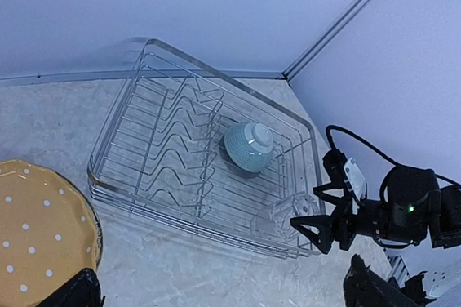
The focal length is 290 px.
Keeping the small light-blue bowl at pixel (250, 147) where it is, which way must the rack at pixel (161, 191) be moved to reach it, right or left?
right

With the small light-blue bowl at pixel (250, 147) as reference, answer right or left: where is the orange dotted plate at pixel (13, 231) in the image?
left

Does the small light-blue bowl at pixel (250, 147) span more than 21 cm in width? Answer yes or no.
no

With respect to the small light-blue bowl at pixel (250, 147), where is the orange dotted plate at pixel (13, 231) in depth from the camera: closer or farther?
closer

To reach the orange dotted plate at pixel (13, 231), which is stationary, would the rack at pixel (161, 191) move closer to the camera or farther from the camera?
closer

